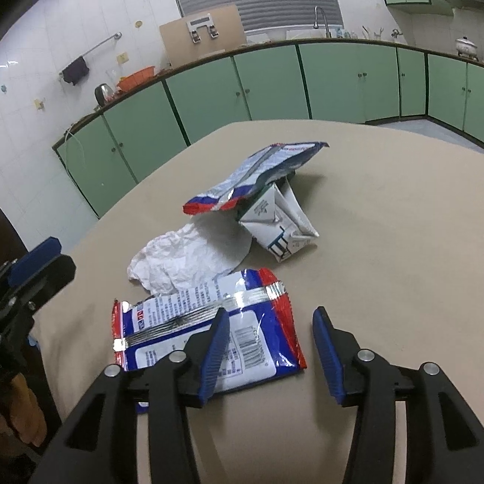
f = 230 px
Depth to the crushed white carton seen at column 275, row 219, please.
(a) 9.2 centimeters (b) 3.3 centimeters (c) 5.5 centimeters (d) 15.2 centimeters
d
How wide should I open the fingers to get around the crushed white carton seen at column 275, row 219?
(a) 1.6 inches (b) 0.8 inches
a
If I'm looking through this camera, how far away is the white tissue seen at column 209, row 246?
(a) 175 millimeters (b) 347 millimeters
a
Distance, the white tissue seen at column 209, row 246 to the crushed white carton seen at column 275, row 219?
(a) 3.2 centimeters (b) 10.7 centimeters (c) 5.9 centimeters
c
